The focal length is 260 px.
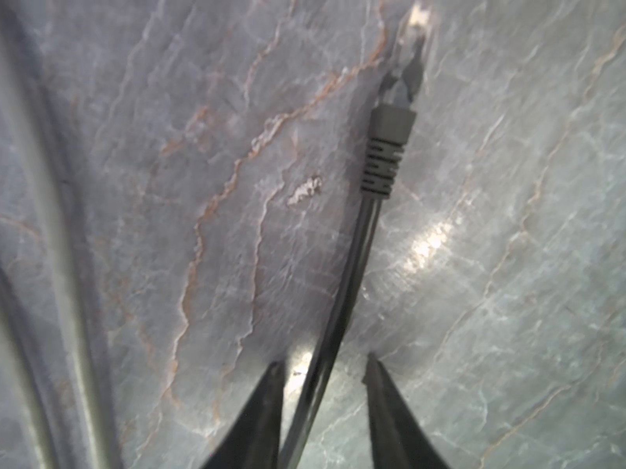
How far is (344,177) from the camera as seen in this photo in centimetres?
7.9

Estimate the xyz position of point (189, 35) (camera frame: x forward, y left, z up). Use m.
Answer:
(0.071, 0.033, 0.050)

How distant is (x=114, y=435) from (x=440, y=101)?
15.9 centimetres

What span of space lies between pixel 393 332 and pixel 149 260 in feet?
0.278

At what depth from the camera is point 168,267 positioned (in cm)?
8.8

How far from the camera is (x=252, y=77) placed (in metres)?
0.073

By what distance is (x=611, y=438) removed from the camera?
0.103 m

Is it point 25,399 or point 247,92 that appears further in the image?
point 25,399

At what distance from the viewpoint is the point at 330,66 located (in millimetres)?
71

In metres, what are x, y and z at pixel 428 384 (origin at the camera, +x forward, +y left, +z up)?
(0.098, -0.043, -0.052)

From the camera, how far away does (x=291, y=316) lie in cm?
9.2

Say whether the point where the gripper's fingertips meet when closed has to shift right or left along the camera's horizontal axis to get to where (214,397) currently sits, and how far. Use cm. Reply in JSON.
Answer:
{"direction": "left", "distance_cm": 4.0}

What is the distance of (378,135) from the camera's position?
0.064 meters

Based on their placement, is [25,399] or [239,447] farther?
[25,399]

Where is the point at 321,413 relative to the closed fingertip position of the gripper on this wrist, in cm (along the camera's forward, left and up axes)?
(0.7, 0.0, -1.7)

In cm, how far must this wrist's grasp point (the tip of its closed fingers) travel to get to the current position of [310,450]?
3.6

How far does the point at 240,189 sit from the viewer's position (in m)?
0.081

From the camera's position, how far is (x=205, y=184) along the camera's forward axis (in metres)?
0.081

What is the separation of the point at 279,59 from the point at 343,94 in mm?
20

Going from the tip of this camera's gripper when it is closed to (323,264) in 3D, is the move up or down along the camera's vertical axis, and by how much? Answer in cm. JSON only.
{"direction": "up", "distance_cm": 3.8}

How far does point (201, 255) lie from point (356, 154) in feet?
0.188

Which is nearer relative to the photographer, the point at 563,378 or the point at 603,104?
the point at 603,104

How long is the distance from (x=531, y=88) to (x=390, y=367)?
9.4cm

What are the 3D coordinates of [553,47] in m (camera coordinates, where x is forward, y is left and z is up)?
(0.068, -0.066, 0.048)

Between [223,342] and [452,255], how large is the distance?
83 mm
